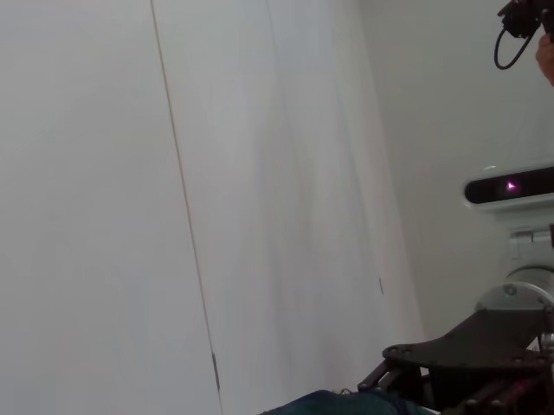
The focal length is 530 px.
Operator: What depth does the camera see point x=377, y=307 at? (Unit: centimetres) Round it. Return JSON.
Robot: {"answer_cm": 122}
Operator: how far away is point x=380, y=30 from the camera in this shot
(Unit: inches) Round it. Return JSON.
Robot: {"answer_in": 63}
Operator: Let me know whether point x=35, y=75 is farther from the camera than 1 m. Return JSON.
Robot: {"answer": false}
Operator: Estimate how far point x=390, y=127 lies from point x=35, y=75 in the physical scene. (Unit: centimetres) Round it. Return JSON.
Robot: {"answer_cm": 125}
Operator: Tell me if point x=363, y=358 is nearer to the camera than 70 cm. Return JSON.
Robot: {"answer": false}
